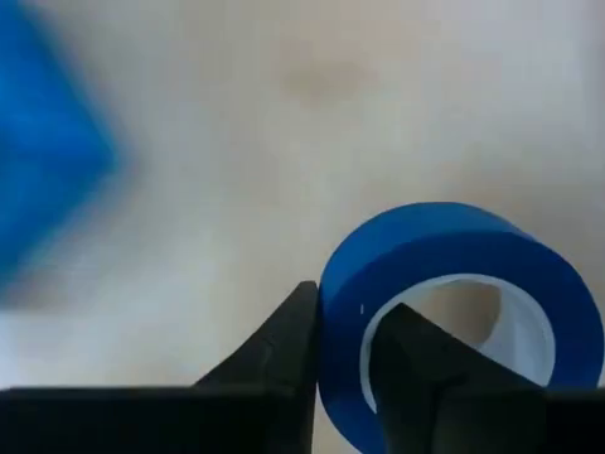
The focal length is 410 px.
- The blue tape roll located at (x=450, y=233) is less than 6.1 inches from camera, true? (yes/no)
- yes
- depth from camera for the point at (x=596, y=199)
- 5.1 inches
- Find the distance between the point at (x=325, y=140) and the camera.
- 6.3 inches
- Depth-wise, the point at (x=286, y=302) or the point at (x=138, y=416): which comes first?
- the point at (x=138, y=416)
